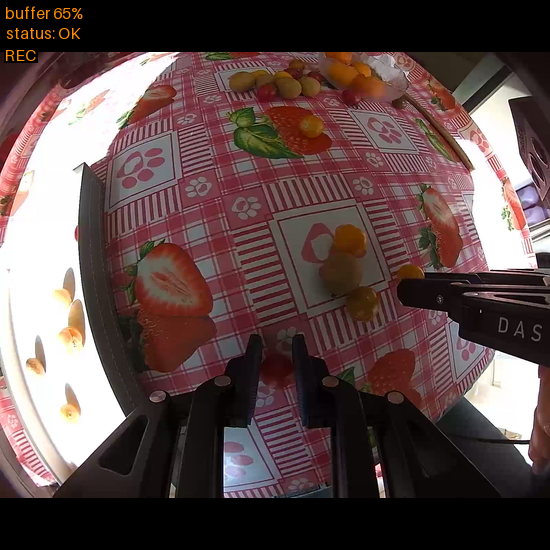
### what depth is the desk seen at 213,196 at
13.6 centimetres

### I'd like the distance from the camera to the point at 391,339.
13.8 centimetres

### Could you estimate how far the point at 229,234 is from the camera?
13.4 centimetres

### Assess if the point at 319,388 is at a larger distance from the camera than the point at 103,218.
No

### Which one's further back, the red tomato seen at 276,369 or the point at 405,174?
The point at 405,174

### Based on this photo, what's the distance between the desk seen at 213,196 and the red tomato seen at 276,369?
12.4 centimetres

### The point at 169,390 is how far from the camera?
11.6 centimetres

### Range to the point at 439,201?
16.3 centimetres

